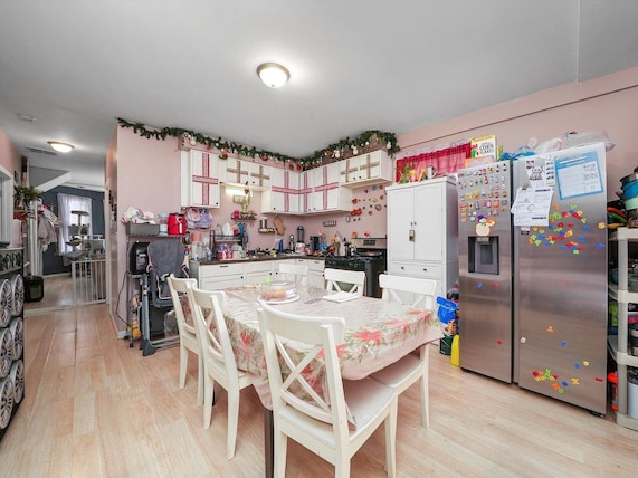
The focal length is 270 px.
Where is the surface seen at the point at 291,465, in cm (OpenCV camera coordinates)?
(-14, 122, 144)

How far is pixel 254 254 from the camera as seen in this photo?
4.50 m

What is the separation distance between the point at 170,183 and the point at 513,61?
4084mm

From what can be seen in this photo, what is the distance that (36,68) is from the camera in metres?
2.48

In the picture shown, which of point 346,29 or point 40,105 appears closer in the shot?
point 346,29

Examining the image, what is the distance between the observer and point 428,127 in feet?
11.5

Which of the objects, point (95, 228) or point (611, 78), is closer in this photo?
point (611, 78)

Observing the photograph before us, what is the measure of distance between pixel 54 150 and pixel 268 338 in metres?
5.95

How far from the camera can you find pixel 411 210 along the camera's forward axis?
3.16 metres

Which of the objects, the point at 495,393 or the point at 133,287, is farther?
the point at 133,287

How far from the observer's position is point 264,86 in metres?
2.66

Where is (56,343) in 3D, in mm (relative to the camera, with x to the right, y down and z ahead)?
(-3044, 1219, 3296)

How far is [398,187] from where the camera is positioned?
10.7ft

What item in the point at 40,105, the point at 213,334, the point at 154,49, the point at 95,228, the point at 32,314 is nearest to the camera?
the point at 213,334

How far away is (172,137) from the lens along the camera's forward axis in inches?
149

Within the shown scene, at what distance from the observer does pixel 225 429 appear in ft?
5.75

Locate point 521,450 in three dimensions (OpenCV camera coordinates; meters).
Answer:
(1.18, 1.22, 1.46)

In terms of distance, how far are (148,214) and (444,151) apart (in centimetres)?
378

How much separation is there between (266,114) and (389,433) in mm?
3286

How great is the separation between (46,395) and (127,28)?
2.83 m

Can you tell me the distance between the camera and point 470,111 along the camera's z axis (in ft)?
10.1

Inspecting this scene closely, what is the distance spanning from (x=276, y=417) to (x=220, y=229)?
137 inches

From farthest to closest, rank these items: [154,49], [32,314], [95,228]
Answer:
[95,228], [32,314], [154,49]
